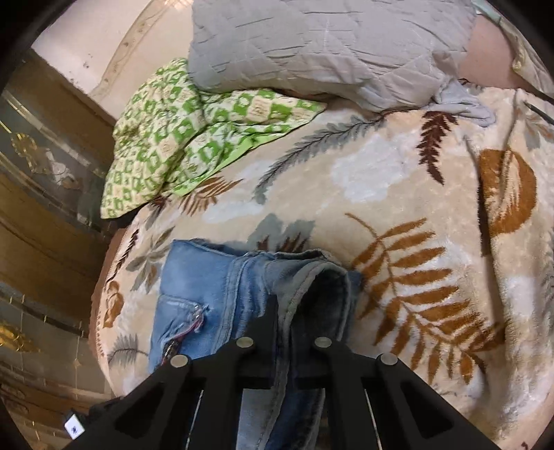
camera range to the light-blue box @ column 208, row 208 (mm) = not in frame
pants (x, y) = column 215, row 294
